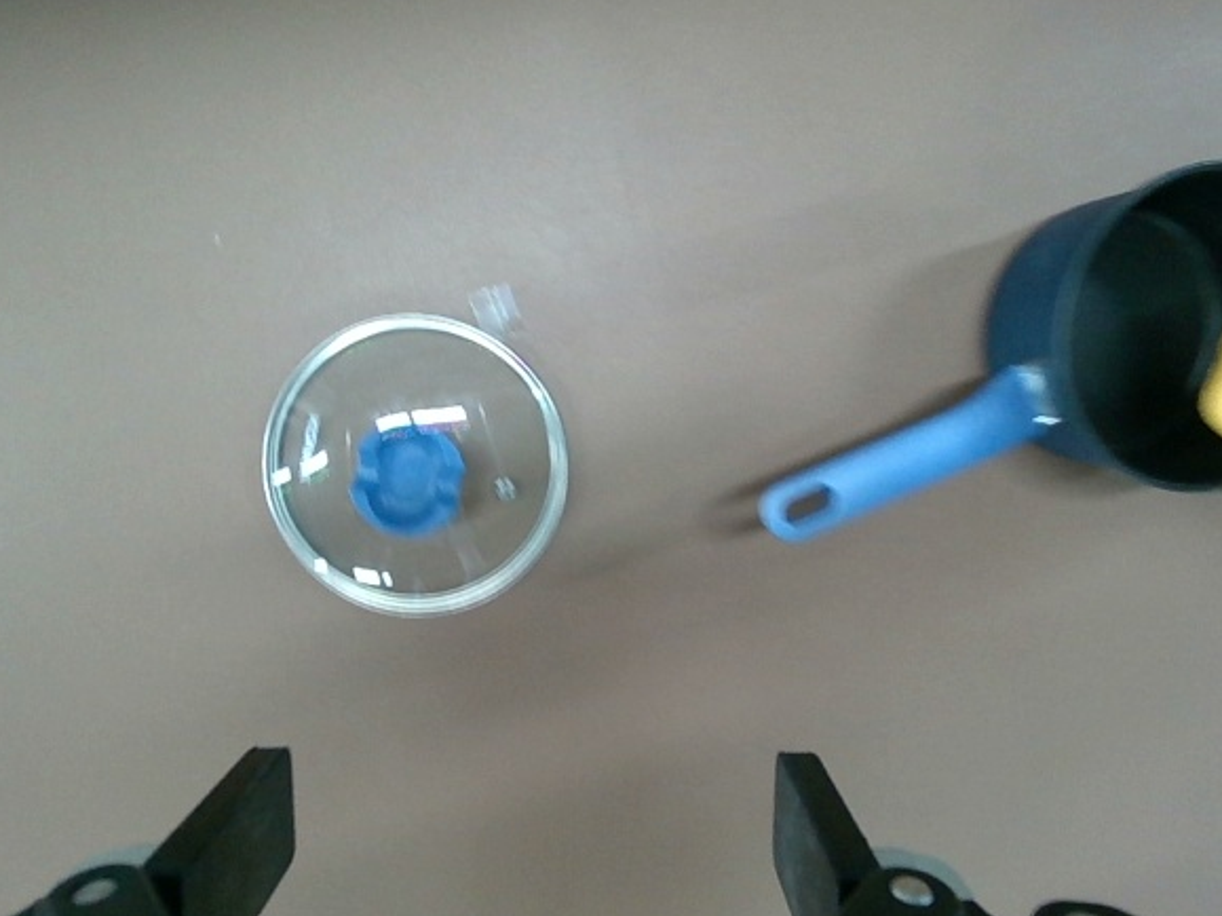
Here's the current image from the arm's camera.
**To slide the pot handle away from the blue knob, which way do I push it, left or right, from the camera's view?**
right

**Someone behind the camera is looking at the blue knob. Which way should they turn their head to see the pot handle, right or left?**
right

